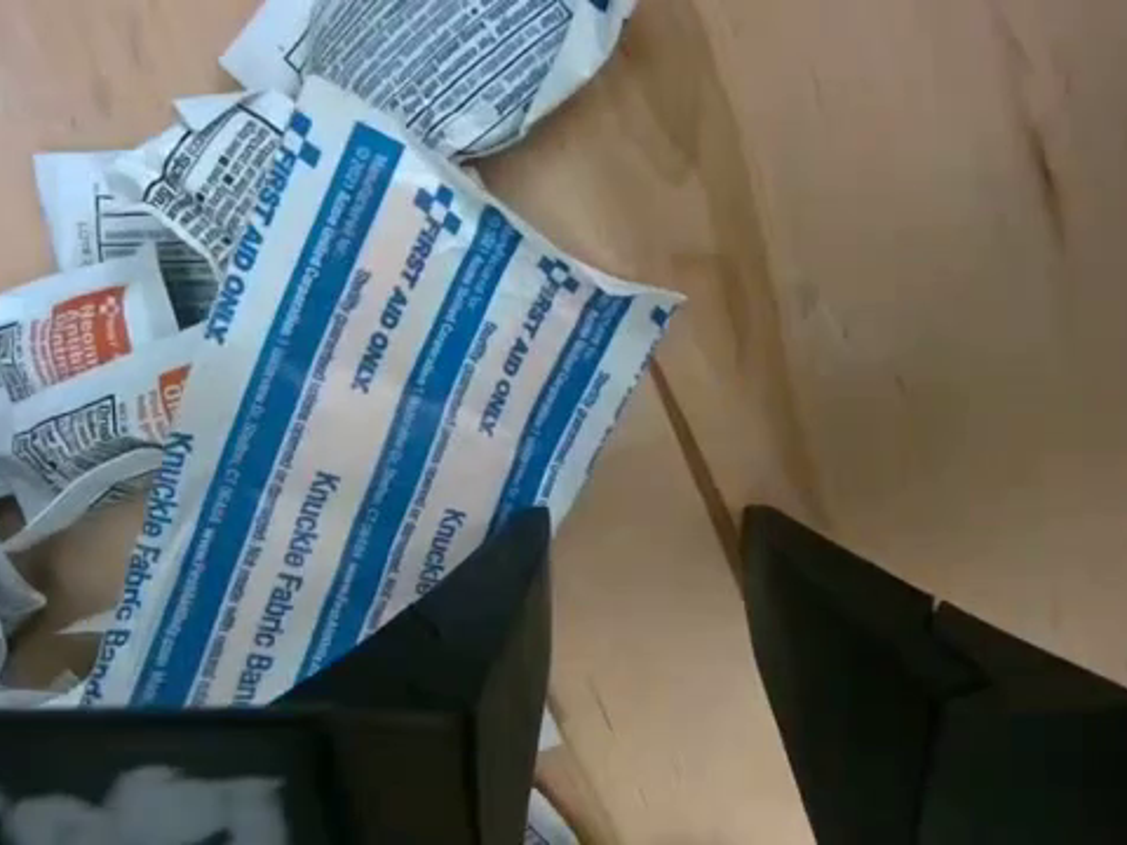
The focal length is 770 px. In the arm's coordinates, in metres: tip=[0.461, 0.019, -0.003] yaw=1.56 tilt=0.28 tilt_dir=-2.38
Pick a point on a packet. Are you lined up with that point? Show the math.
Packet: at (466, 66)
Going straight down, the gripper lands at: (661, 551)
Error right in the picture ≈ -0.025 m
Error up in the picture ≈ 0.065 m
Picture right, in the arm's axes = (cos(yaw), sin(yaw)) = (cos(1.56), sin(1.56)) = (0.011, 1.000)
Picture up, in the arm's axes = (-sin(yaw), cos(yaw)) = (-1.000, 0.011)
Move = error right × picture right + error up × picture up = -0.025 × (0.011, 1.000) + 0.065 × (-1.000, 0.011) = (-0.065, -0.024) m
New position = tip + move = (0.461, 0.019) + (-0.065, -0.024) = (0.396, -0.005) m
Length of the move = √((-0.065)² + (-0.024)²) = 0.069 m
Lined up (within 0.02 m)? 0.069 ≥ 0.02, so no
